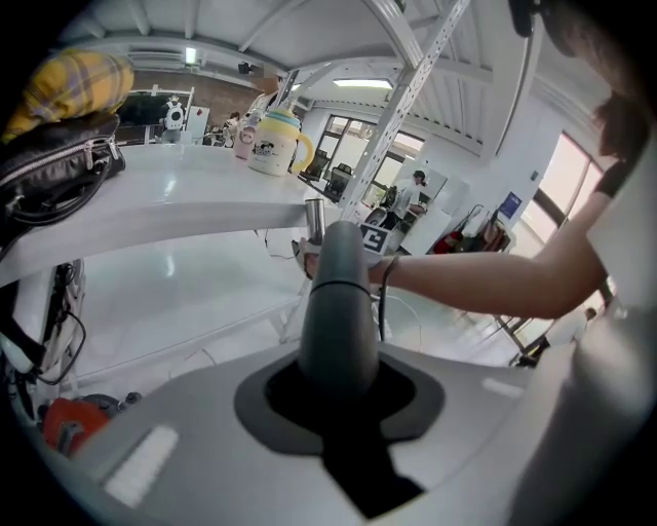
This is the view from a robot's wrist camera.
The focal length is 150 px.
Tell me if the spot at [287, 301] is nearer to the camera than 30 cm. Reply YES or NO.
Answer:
NO
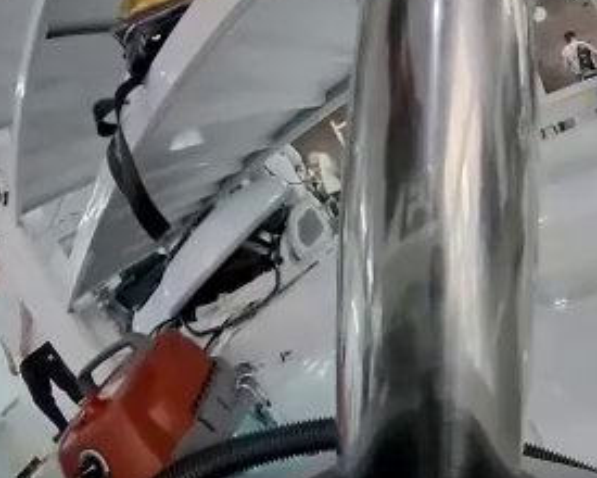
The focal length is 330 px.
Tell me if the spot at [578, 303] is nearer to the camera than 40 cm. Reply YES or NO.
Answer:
NO
